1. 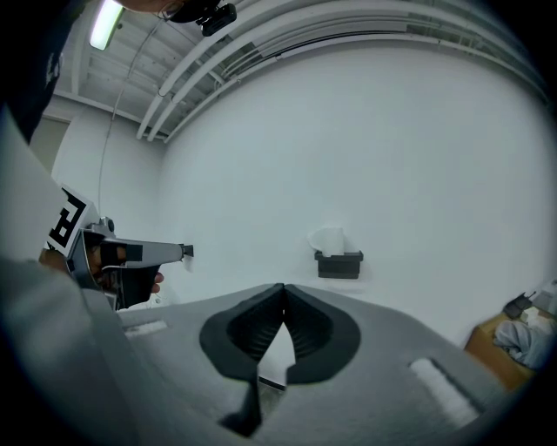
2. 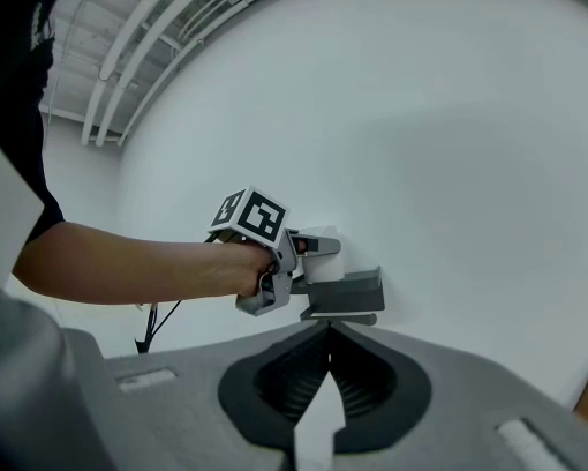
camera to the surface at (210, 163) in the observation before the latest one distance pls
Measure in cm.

93.9 cm

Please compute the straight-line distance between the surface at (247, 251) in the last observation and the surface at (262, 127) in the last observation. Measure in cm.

42.1 cm

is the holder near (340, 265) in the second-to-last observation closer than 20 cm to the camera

no

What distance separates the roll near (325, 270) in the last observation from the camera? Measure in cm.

31.0 cm

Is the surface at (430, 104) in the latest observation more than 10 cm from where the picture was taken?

yes

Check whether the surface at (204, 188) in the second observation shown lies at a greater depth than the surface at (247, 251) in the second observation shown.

yes

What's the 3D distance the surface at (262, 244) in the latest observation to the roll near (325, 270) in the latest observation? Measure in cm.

14.4 cm

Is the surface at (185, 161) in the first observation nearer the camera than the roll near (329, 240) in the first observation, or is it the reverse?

the roll near (329, 240) in the first observation

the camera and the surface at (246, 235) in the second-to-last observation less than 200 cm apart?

yes

